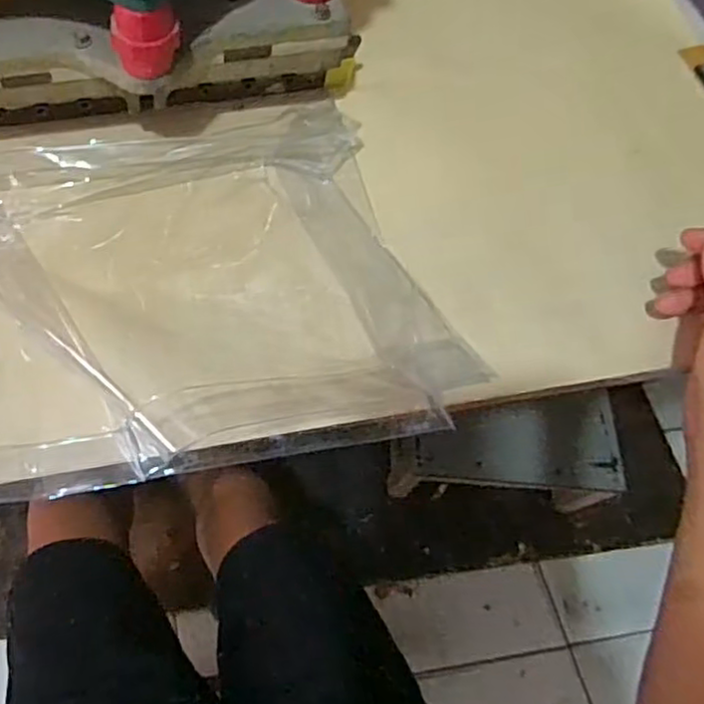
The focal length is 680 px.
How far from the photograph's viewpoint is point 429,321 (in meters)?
0.428

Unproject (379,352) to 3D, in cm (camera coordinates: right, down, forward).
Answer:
(1.1, -0.2, 41.1)

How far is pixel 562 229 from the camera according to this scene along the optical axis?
19.46 inches

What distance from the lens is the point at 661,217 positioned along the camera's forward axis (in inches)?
20.29

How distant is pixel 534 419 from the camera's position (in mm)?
1195

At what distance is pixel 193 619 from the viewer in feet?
2.185

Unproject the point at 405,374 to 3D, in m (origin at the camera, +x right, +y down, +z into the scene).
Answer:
(0.025, 0.011, 0.408)

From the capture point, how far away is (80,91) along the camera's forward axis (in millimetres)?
387

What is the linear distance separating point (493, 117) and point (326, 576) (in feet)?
1.572

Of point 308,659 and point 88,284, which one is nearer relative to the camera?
point 88,284

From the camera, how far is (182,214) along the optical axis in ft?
1.412

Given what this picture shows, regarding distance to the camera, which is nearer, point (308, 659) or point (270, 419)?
point (270, 419)

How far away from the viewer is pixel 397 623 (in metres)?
1.211

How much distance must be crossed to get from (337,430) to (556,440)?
880 mm

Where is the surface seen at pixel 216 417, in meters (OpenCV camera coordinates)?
(-0.081, 0.037, 0.387)

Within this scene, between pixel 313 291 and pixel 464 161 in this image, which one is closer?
pixel 313 291

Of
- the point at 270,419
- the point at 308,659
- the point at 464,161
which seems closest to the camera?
the point at 270,419

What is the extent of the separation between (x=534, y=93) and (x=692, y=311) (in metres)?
0.189

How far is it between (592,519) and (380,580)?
356 mm

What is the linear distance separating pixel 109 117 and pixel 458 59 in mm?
272

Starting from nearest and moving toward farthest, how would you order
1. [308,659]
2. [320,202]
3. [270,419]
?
[270,419] → [320,202] → [308,659]

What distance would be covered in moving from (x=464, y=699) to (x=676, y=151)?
38.34 inches

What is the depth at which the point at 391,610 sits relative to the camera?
3.996 feet
